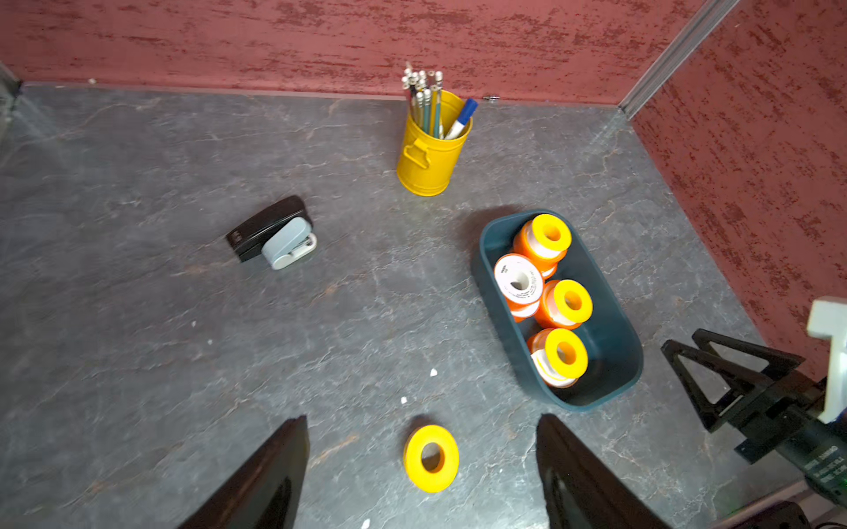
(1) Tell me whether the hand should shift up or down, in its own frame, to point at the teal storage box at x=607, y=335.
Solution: down
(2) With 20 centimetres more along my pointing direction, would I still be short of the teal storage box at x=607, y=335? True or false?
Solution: true
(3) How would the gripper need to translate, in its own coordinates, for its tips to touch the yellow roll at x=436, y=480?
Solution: right by 1.8 centimetres; down by 24.2 centimetres; forward by 11.8 centimetres
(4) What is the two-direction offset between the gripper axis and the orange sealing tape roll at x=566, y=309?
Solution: right by 19.7 centimetres; down by 14.6 centimetres
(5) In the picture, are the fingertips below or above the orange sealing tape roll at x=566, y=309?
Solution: below
